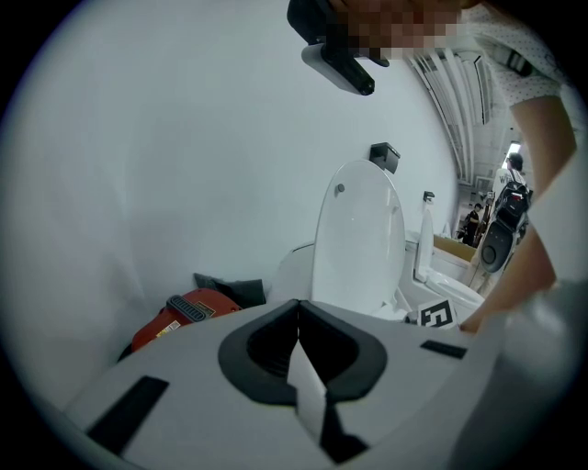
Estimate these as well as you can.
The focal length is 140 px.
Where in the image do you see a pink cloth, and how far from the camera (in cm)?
This image doesn't seem to have a pink cloth in it.
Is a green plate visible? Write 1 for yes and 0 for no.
0
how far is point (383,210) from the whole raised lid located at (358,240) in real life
Best guess: 14.0cm.
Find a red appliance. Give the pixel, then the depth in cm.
(185,317), 21.4cm
